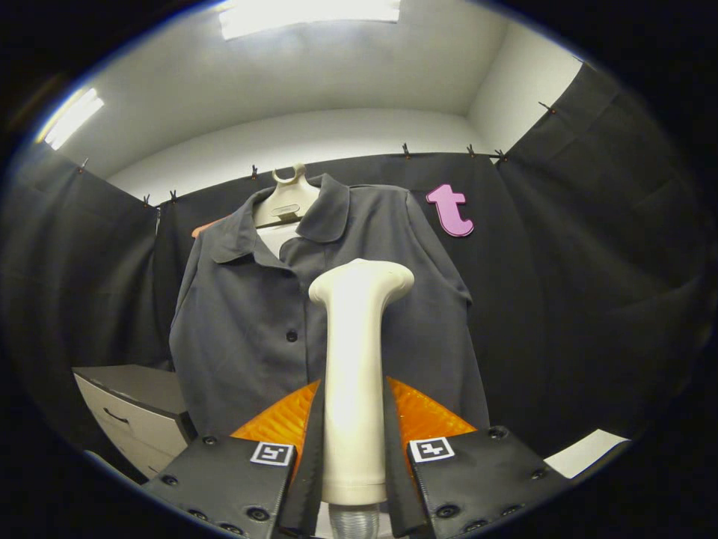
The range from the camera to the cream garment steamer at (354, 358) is 12.0 cm.
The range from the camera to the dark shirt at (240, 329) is 30.6 cm.
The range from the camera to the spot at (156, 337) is 93.5 cm.
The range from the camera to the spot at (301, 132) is 186.3 cm.
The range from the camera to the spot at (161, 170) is 176.5 cm.
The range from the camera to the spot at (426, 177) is 107.8 cm.
